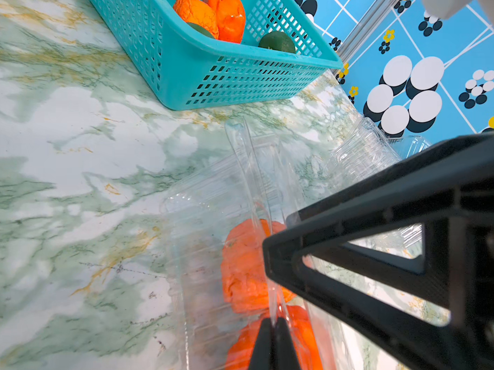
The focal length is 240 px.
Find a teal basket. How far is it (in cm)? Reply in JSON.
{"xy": [200, 72], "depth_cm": 22.7}
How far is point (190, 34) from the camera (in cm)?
18.0
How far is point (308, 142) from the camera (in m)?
0.441
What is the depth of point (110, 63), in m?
0.257
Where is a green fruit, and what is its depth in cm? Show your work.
Pixel: (277, 41)
Edges: (262, 38), (293, 43)
Apparent span = √((293 − 262)² + (43 − 38)²) = 31 px
Real span ≈ 5.8 cm
Depth = focal length × real span / apparent span = 240 × 5.8 / 31 = 44.9 cm
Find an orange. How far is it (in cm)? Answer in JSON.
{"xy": [230, 15], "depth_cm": 35.8}
